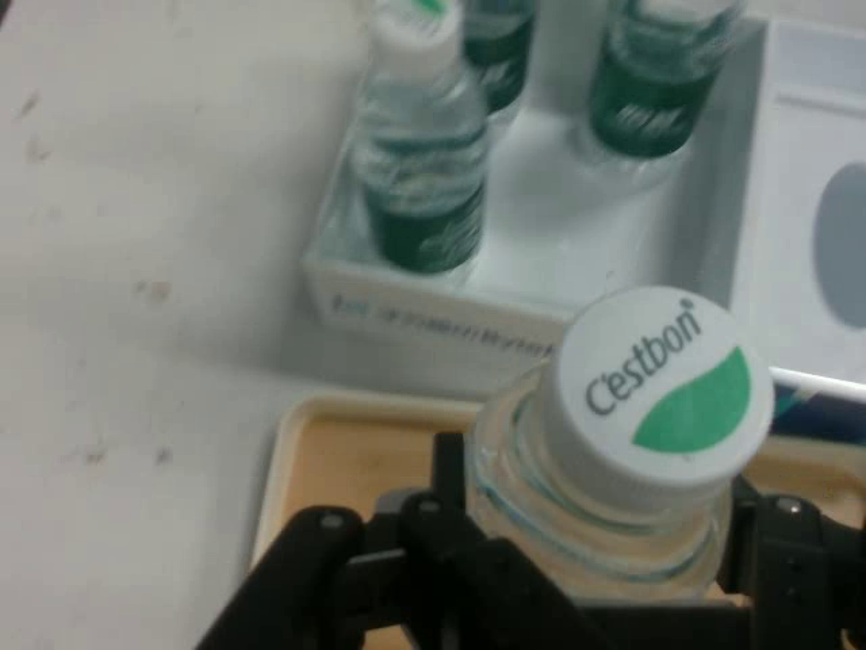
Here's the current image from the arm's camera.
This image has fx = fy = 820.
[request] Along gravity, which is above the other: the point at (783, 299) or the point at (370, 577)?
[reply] point at (370, 577)
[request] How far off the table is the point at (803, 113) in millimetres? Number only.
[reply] 74
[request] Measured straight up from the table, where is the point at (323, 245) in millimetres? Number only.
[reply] 70
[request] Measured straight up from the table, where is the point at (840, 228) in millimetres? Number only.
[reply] 76
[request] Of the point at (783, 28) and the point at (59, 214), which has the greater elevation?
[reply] point at (783, 28)
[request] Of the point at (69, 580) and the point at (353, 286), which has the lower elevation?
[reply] point at (69, 580)
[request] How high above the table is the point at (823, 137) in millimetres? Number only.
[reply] 75
